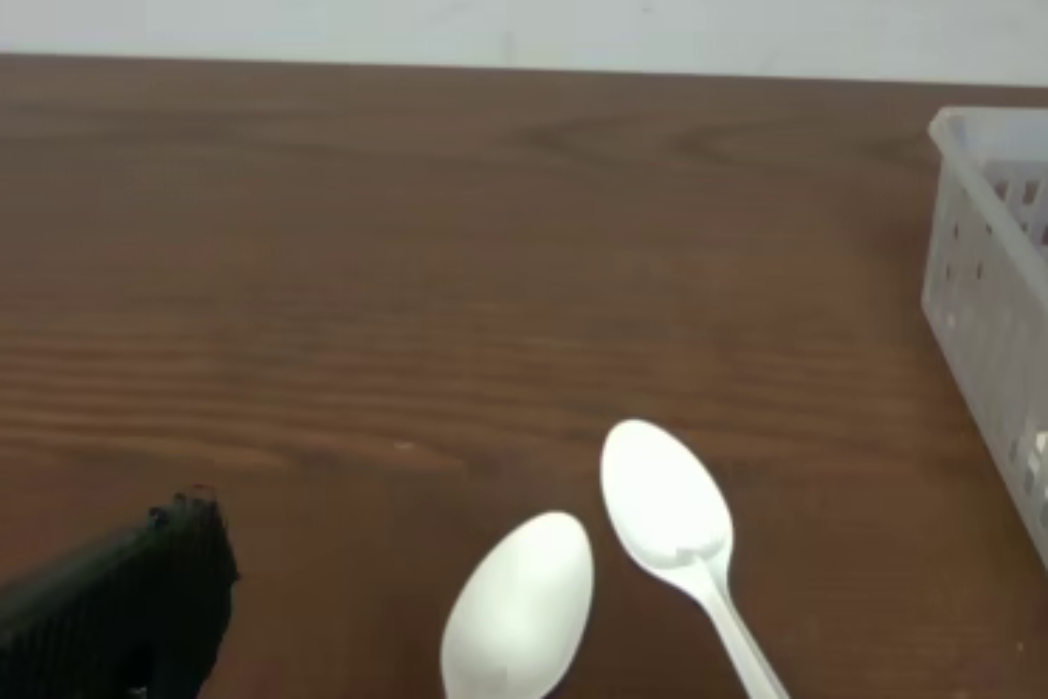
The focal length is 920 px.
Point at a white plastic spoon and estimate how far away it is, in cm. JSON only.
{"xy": [514, 629], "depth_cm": 25.3}
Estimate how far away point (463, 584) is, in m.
0.28
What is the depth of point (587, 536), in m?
0.29
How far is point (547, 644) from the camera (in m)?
0.25
